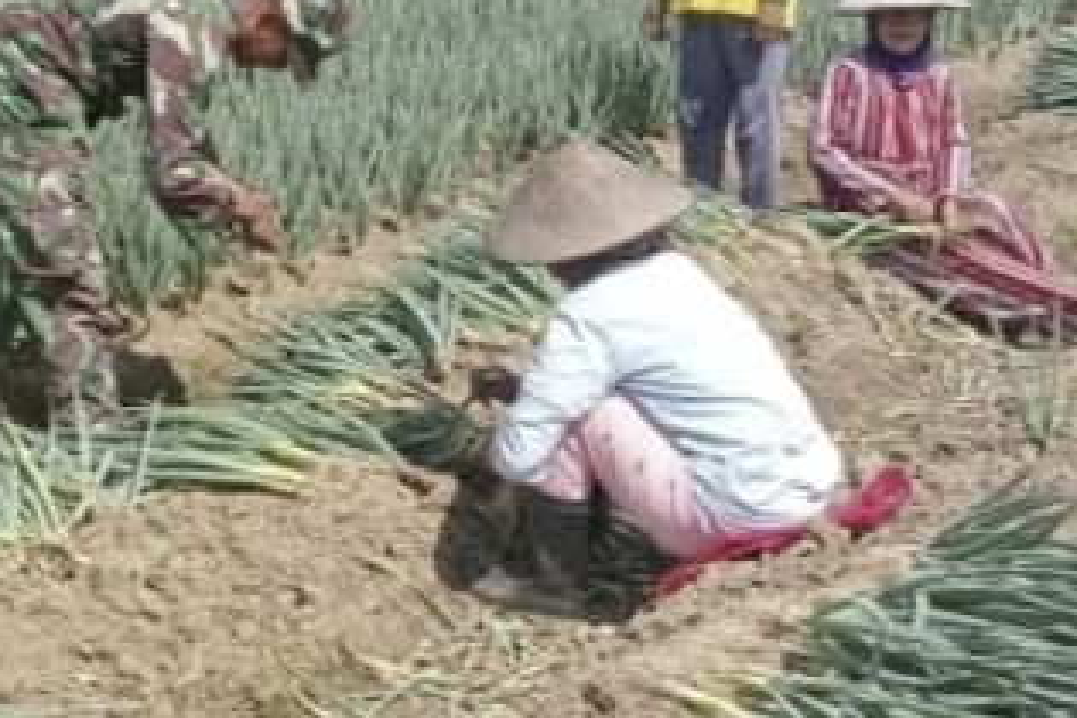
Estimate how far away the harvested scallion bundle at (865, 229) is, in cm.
559.0
